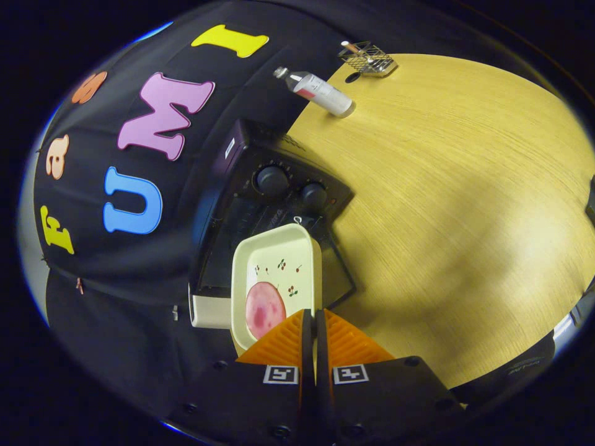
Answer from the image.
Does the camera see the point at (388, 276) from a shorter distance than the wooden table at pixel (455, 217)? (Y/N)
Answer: N
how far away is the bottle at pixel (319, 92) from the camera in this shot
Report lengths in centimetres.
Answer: The depth is 32.0 centimeters.
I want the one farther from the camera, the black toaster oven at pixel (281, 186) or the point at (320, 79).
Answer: The point at (320, 79) is further.
